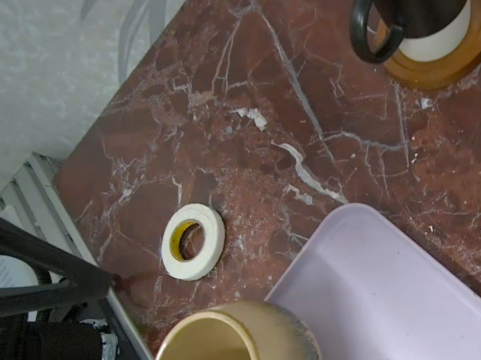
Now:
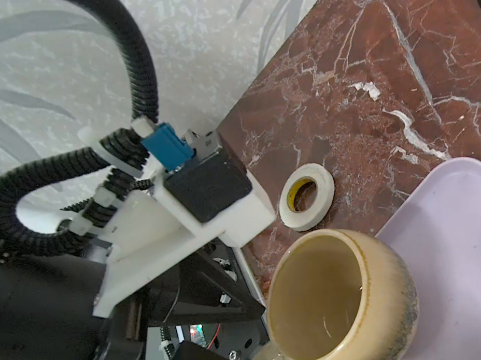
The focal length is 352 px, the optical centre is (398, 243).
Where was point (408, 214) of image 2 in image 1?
[306, 264]
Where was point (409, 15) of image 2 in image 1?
[291, 34]
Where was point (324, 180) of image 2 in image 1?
[212, 222]
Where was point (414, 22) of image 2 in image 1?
[297, 43]
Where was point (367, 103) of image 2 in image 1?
[254, 133]
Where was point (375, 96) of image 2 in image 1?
[261, 125]
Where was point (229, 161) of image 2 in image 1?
moved
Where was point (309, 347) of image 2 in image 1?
out of view
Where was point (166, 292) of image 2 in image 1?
moved
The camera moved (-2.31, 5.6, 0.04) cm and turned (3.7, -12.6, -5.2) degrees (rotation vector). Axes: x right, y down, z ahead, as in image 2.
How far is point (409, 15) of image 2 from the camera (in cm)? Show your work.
In image 1: (291, 34)
Lens distortion: small, but non-square pixels can throw off triangulation
Estimated depth ≈ 41.2 cm
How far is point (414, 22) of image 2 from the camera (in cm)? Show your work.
In image 1: (297, 43)
Lens distortion: small, but non-square pixels can throw off triangulation
Estimated depth ≈ 40.5 cm
